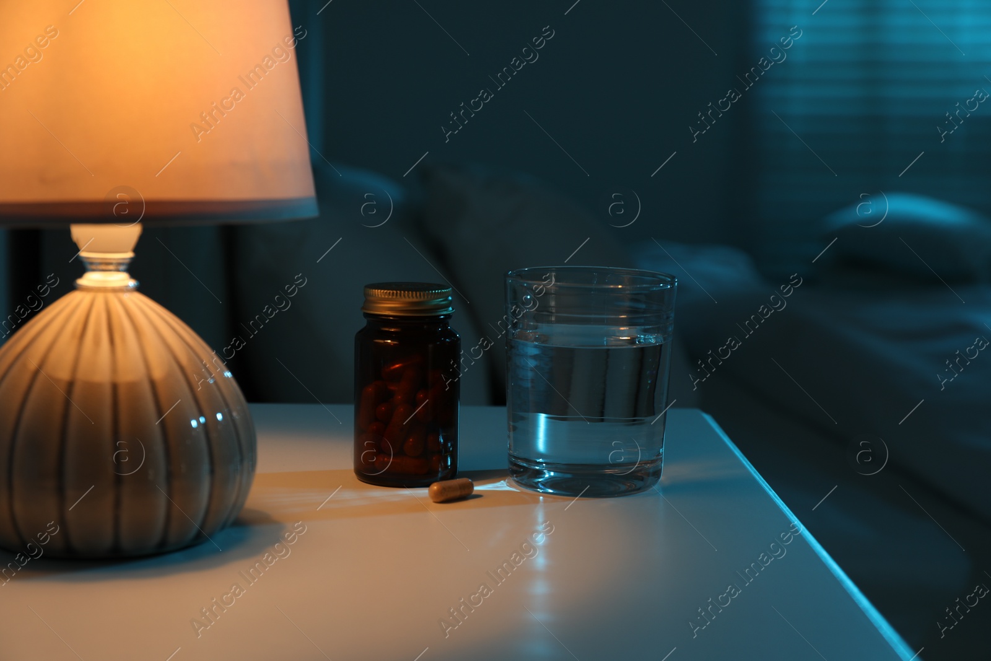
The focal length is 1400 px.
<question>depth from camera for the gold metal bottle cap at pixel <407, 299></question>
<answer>0.622 m.</answer>
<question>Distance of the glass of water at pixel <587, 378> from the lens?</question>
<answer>0.626 m.</answer>
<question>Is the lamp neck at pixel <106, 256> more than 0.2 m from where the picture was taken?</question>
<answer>Yes.</answer>
